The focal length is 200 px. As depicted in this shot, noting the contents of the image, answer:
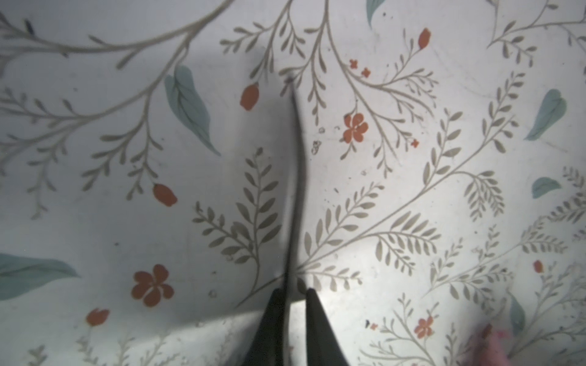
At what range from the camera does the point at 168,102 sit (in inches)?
3.08

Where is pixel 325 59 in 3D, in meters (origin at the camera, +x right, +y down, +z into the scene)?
(0.014, -0.049, 0.087)

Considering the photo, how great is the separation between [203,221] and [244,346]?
0.200 feet

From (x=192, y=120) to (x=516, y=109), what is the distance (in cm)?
16.3

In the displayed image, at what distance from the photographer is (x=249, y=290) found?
9.4 centimetres

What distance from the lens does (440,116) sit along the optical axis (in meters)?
0.102

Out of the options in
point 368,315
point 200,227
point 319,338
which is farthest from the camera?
point 368,315

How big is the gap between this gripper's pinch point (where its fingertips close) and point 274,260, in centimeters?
1.9

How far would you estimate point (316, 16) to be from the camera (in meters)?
0.084

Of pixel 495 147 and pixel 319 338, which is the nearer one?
pixel 319 338

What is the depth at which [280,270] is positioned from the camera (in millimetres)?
96

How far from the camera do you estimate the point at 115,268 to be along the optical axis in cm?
8.2

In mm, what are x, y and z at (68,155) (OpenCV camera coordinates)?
(-81, -9, 74)

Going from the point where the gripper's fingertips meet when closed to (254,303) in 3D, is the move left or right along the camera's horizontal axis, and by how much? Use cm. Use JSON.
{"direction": "left", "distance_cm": 1.8}

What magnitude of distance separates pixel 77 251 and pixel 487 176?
7.68 inches

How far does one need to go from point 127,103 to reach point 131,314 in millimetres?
80

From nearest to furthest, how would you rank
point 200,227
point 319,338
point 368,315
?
point 319,338 < point 200,227 < point 368,315

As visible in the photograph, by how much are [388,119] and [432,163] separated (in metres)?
0.033

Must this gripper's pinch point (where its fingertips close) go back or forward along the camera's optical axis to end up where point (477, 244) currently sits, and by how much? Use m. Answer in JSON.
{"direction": "forward", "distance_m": 0.023}

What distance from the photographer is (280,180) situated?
0.297 ft

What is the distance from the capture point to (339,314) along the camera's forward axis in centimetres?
10.6

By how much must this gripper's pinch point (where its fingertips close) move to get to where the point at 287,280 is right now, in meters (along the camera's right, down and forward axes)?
(-0.003, -0.007, 0.002)

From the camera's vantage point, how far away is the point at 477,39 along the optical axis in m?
0.101

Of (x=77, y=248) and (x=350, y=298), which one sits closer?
(x=77, y=248)

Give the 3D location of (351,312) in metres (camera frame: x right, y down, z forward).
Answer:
(0.031, 0.063, 0.107)

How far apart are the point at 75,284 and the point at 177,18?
0.103 metres

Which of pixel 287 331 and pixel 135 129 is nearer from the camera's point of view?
pixel 135 129
